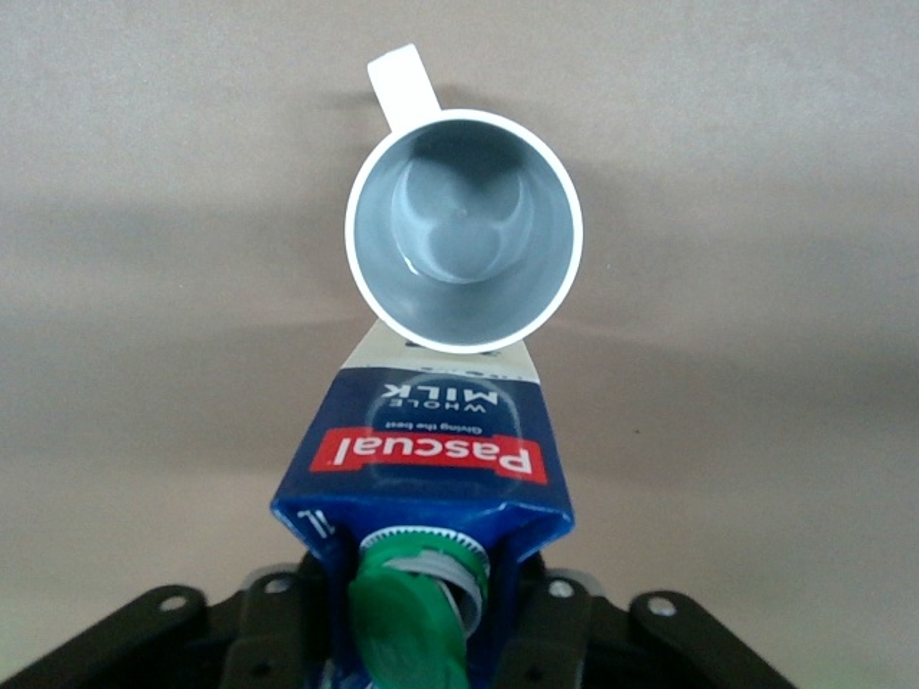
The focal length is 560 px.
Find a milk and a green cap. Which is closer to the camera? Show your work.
Milk: pixel (432, 465), depth: about 13.4 cm
Green cap: pixel (414, 619), depth: about 11.2 cm
Depths: 11.2 < 13.4
Answer: green cap
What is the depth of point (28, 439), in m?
0.323
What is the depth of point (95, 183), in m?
0.274
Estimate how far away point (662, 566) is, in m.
0.353
